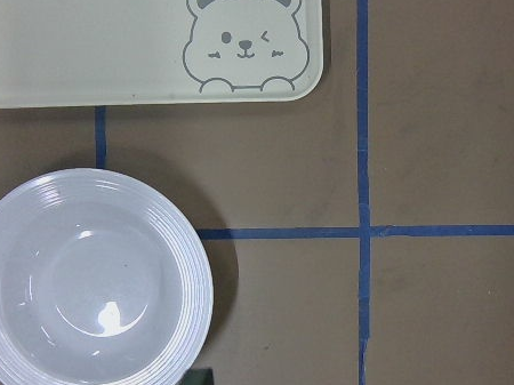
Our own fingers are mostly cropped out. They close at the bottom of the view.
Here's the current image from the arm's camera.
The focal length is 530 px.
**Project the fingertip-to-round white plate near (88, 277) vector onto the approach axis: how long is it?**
about 12.9 inches

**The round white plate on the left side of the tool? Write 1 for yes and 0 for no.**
1

